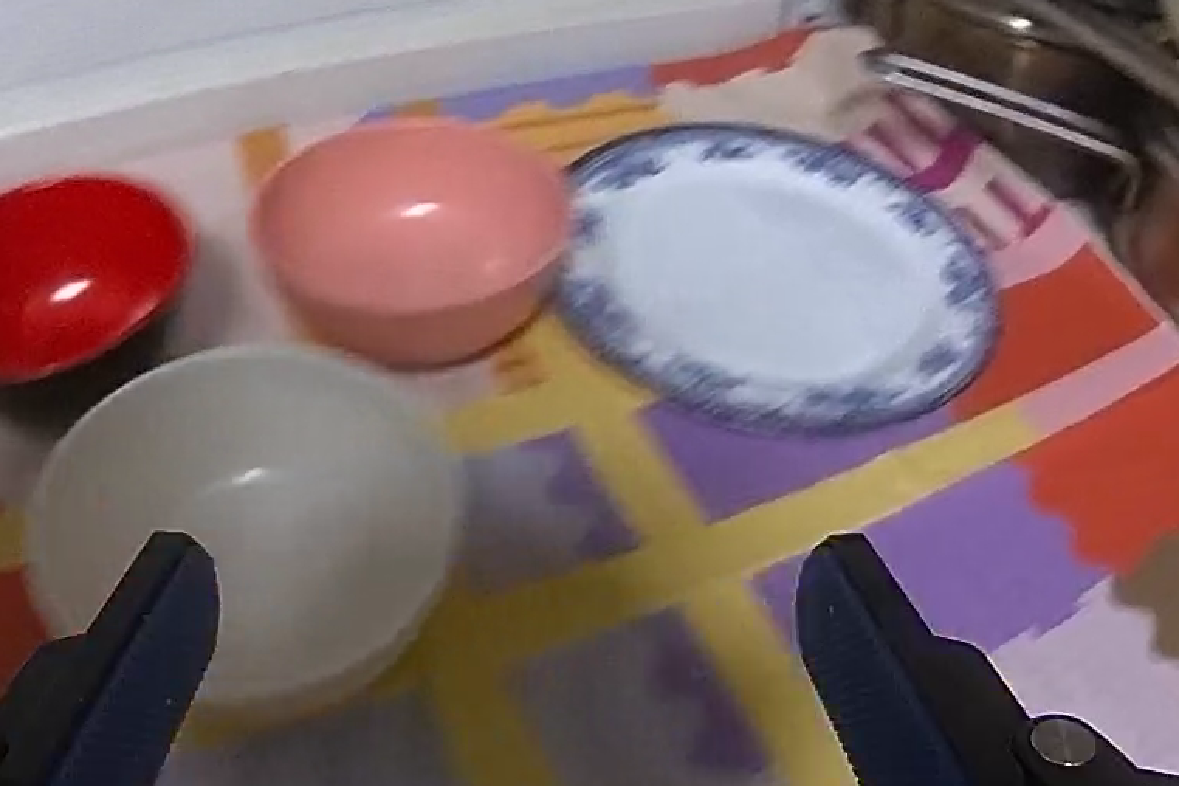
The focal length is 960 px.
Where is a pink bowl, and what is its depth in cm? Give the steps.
Location: (411, 241)
Edges: (253, 243), (564, 243)
Size in pixels = 564 - 253 = 311 px
True size ≈ 12.5 cm
Depth = focal length · true size / size in pixels = 960 · 12.5 / 311 = 38.6 cm
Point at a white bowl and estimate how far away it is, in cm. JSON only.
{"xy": [324, 499], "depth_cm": 31.1}
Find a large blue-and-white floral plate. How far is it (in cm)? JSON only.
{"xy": [772, 282], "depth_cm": 43.1}
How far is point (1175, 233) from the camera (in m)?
0.398
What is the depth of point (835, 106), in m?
0.556
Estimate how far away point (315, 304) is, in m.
0.341
